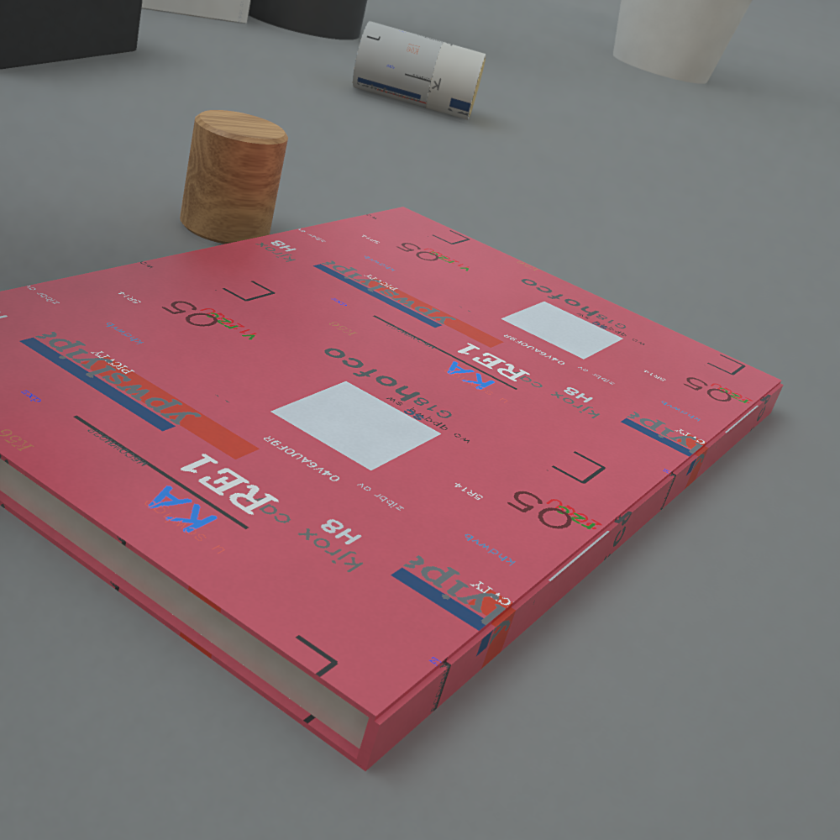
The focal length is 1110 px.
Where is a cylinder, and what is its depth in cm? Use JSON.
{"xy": [232, 176], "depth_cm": 32.7}
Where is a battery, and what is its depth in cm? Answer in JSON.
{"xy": [417, 70], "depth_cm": 54.7}
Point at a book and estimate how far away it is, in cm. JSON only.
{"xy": [351, 451], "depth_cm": 22.7}
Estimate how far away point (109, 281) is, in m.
0.269
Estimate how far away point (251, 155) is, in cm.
32.5
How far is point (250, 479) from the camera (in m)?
0.209
